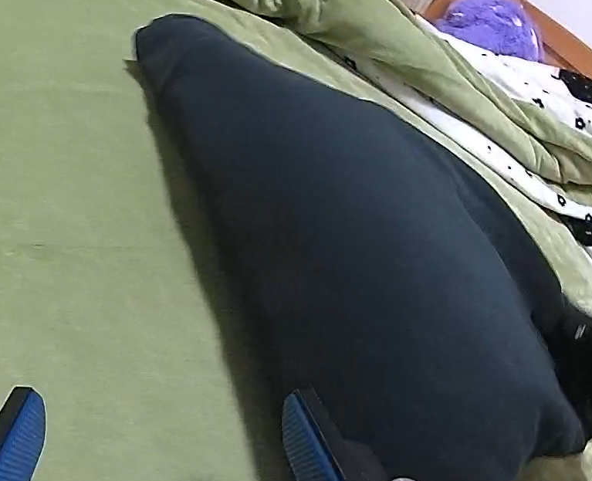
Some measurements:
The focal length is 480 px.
The camera depth at the spot at pixel [429, 31] is seventy-nine centimetres.
The segment joining the spot at pixel [407, 430] and the spot at pixel [133, 278] has a length of thirteen centimetres.
From the camera's viewpoint, the farther of the spot at pixel [107, 420] and the spot at pixel [79, 110] is the spot at pixel [79, 110].
The z-distance from the camera to the spot at pixel [55, 187] is twenty-one centimetres.
The range from the camera to the spot at pixel [133, 278] is twenty centimetres.
The distance from the spot at pixel [107, 420] to the spot at pixel [79, 110] is twenty centimetres.
Measured from the camera, the farther of the spot at pixel [407, 430] and the spot at pixel [185, 269] is the spot at pixel [185, 269].
